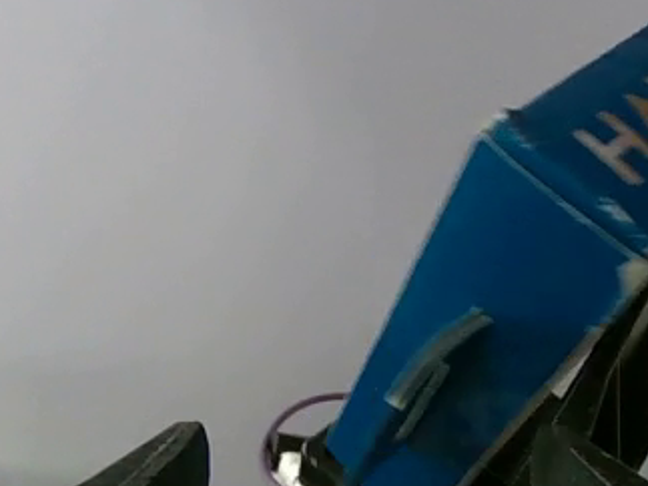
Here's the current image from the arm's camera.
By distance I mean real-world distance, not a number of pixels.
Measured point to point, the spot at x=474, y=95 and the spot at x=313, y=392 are 33.4 cm apart.
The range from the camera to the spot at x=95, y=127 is 74.3 cm.
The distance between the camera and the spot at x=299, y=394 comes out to 81.0 cm.
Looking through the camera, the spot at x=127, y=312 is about 79.0 cm away.
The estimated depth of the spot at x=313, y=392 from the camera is 81.0 cm.
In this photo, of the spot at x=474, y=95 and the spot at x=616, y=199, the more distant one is the spot at x=474, y=95.
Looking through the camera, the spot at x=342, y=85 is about 73.0 cm away.
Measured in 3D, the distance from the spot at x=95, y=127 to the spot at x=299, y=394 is 32.5 cm.
